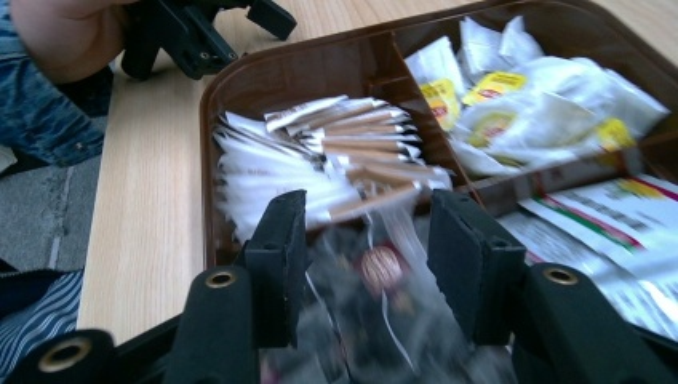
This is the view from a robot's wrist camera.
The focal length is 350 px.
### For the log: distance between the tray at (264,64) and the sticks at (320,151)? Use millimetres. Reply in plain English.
Roughly 76 mm.

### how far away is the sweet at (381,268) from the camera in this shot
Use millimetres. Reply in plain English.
145 mm from the camera.

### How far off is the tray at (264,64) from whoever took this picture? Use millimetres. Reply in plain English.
The tray at (264,64) sits about 222 mm away.

